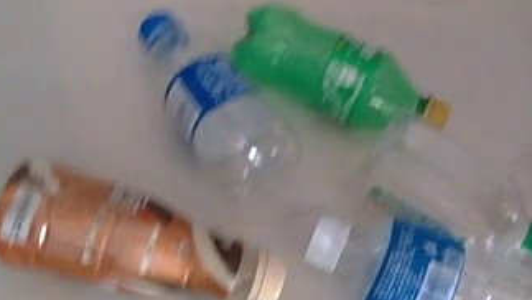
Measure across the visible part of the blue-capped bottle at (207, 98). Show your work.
True size ≈ 5.3 cm
Endpoints: (175, 126), (238, 73)
Size in pixels = √((238 - 175)² + (126 - 73)²) = 82 px
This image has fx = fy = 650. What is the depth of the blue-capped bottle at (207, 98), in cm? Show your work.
Distance from the camera = focal length · true size / size in pixels = 650 · 5.3 / 82 = 42.0 cm
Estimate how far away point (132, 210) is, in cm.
35.9
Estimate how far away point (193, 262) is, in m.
0.366
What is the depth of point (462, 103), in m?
0.530
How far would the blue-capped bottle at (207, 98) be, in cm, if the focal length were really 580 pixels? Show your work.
Distance from the camera = focal length · true size / size in pixels = 580 · 5.3 / 82 = 37.5 cm
